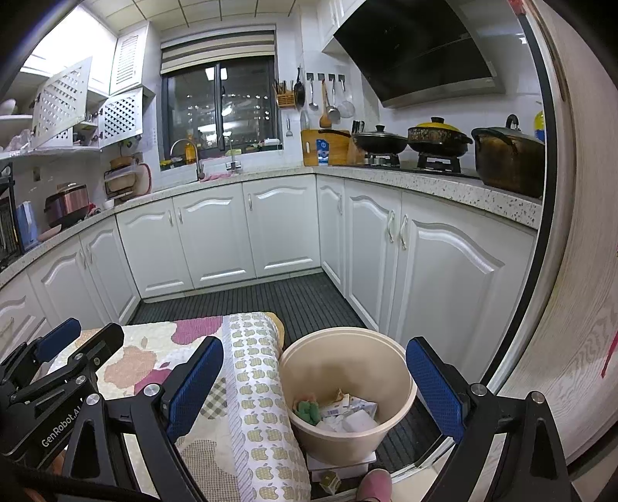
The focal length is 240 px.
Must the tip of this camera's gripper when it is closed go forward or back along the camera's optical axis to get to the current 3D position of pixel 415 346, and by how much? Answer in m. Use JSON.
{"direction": "back", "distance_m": 0.029}

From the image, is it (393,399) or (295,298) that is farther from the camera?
(295,298)

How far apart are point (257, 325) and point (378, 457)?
0.589m

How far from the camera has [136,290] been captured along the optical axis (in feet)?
4.596

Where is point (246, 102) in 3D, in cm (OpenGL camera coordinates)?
(-57.3, 153.0, -165.4)

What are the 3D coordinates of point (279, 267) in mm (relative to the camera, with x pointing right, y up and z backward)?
(-213, 50, -1638)

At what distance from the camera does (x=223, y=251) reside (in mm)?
1485

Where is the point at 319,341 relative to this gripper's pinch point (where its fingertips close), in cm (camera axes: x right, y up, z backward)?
(1.7, -11.0, -37.7)

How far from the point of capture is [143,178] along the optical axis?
1526mm

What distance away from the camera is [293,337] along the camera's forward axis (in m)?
1.148

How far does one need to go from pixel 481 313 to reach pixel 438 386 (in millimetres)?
482

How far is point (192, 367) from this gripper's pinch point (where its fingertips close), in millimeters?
67

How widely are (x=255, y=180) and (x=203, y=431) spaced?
136.9 centimetres

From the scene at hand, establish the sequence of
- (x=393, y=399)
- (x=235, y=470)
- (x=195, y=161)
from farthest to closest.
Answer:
(x=195, y=161) > (x=393, y=399) > (x=235, y=470)

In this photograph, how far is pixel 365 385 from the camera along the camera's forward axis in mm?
544

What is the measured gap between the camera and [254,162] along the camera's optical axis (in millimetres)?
1766

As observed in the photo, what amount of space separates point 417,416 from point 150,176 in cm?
236.0

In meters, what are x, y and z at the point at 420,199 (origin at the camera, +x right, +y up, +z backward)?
(0.294, 0.202, -0.566)

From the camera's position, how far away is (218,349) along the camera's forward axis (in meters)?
0.106

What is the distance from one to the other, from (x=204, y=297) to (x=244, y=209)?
0.654 metres

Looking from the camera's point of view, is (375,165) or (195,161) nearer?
(375,165)

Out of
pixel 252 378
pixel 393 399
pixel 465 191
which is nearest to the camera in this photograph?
pixel 252 378

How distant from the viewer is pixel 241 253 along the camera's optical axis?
5.010 ft

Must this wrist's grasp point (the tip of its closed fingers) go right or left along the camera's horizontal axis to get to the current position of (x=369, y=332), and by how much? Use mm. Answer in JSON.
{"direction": "right", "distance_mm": 127}

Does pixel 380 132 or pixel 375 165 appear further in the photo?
pixel 380 132

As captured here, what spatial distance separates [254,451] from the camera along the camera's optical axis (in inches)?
8.57

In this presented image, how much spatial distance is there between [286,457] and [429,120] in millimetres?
1505
